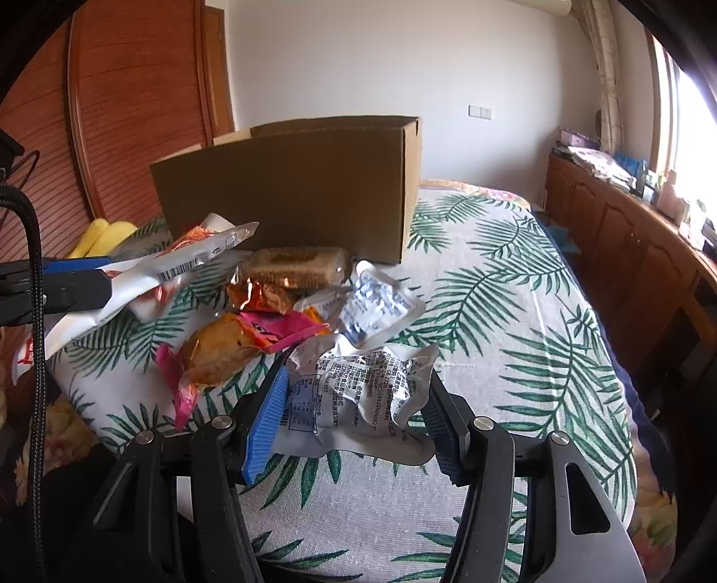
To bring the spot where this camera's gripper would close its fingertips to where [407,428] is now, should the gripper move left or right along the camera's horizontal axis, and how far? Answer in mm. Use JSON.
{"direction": "right", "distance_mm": 19}

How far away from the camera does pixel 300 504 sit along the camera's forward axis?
0.330ft

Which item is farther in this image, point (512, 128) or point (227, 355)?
point (512, 128)

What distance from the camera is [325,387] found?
102 millimetres

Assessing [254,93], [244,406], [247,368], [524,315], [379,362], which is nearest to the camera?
[244,406]

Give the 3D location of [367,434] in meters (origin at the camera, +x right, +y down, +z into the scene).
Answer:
(0.006, 0.050, 0.091)

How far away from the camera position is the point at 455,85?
1371 mm

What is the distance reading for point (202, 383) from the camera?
13.3cm

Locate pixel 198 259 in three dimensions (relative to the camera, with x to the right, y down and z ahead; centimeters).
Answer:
(-7.7, -1.9, 12.3)

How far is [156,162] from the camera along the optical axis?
0.763ft

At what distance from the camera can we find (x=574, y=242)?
1245 mm

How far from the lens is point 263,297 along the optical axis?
0.647 ft

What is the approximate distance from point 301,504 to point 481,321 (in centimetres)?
16.7

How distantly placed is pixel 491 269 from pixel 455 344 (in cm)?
10.5

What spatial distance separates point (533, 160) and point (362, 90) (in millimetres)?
1346

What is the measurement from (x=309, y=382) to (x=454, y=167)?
209.0 cm

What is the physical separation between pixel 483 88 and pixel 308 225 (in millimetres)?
1974

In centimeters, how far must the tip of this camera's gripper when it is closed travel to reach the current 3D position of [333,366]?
2.4

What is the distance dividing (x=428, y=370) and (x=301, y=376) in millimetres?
51

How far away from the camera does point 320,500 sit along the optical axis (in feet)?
0.336

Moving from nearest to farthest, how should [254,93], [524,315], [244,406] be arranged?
[244,406] < [524,315] < [254,93]

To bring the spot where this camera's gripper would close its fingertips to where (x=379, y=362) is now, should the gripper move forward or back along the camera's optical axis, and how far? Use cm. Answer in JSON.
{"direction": "back", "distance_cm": 2.1}

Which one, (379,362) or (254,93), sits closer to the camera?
(379,362)

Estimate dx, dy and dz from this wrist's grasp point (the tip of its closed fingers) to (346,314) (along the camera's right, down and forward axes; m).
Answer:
(-0.004, -0.025, 0.053)

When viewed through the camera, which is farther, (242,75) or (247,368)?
(242,75)

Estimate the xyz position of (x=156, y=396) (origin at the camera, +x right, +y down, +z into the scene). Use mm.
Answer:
(-133, 67, 145)

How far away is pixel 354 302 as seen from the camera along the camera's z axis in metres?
0.186
